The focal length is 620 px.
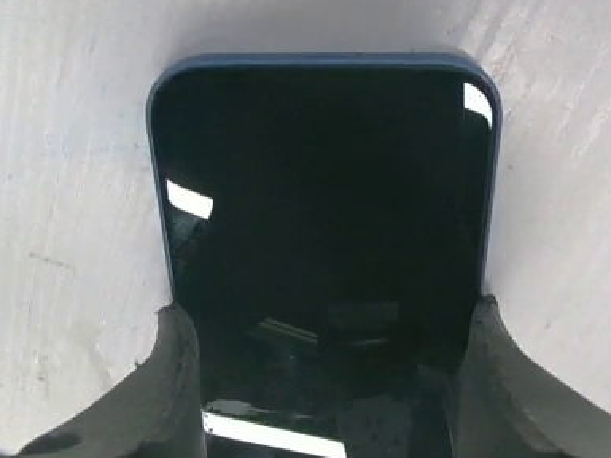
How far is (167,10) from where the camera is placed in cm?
11.9

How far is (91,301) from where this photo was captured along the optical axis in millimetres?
151

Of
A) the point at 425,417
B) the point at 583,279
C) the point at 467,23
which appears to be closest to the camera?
the point at 425,417

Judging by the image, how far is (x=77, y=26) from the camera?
12.1 centimetres

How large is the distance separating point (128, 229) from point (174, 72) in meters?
0.04

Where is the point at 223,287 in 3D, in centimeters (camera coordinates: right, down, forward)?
(-1.8, 1.3, 13.9)

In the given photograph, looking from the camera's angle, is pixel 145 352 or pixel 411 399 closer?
pixel 411 399

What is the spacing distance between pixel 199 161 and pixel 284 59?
0.03 metres

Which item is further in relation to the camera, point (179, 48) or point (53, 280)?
point (53, 280)

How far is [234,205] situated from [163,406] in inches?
1.91

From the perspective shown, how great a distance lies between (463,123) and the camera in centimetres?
12.0

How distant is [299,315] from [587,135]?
0.242 feet

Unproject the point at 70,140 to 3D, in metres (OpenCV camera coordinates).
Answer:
(-0.048, -0.018, 0.132)

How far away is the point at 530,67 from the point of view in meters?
0.12

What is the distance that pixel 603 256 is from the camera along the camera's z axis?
0.14 meters

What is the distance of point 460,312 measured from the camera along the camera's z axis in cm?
14.0

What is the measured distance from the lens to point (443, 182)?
0.13 m

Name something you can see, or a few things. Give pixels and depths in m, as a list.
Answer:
- phone (322,190): 0.128 m
